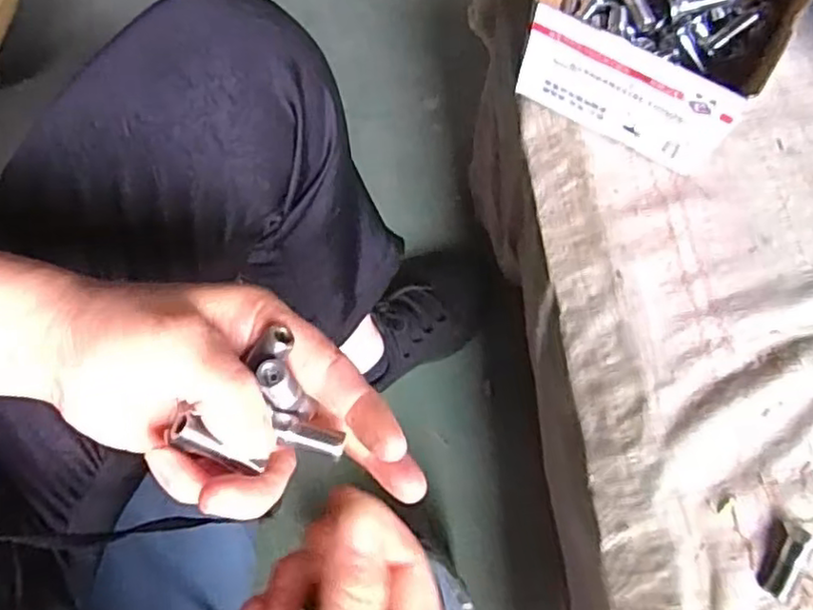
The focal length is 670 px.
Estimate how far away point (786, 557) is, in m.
0.315
